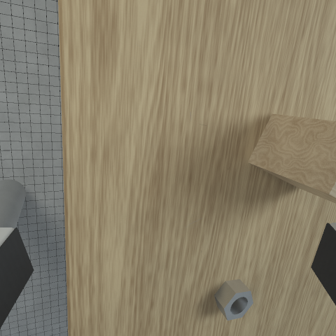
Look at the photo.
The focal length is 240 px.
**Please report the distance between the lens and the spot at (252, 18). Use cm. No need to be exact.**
Approx. 18 centimeters.

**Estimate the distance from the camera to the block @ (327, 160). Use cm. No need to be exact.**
Approx. 16 centimeters.

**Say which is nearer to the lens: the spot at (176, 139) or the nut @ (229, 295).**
The spot at (176, 139).

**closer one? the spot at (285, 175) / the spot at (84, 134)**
The spot at (84, 134).

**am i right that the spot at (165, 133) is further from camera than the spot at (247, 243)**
No.

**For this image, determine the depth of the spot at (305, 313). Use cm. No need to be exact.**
Approx. 33 centimeters.

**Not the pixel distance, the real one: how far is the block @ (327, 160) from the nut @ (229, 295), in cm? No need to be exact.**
Approx. 15 centimeters.

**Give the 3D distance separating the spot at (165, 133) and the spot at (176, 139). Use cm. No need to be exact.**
Approx. 1 centimeter.

